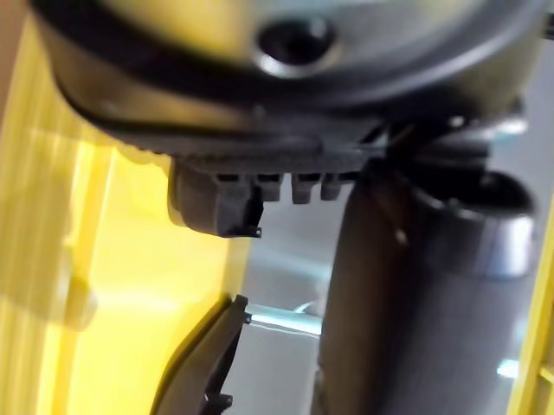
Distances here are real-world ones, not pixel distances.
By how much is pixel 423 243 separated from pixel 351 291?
0.024 metres

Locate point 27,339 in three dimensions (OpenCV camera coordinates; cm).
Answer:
(-12.0, 5.4, 11.7)

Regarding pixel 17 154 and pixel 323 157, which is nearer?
pixel 323 157

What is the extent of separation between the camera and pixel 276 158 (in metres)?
0.067

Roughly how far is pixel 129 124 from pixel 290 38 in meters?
0.038

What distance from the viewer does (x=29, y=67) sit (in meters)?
0.095

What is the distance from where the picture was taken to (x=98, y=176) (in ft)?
0.427

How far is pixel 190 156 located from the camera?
0.220ft

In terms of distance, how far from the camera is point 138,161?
15.2cm

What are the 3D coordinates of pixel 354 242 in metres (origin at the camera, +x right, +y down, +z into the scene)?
(0.017, 0.005, 0.065)

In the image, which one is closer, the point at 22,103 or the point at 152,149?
the point at 152,149

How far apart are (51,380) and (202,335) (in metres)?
0.185

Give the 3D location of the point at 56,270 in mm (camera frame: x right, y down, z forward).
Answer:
(-110, 23, 123)

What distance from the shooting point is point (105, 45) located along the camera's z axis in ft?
0.148

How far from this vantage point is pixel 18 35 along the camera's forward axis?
0.091 meters

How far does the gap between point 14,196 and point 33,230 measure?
0.016 metres

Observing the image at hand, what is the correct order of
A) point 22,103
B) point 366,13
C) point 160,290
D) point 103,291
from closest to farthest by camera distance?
point 366,13 < point 22,103 < point 103,291 < point 160,290

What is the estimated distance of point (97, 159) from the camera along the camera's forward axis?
0.419 ft

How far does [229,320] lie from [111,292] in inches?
7.72

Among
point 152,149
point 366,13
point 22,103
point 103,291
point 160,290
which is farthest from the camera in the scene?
point 160,290

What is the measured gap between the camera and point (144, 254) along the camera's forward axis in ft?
0.573

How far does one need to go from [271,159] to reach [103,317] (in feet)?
0.502

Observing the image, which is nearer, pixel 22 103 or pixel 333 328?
pixel 333 328
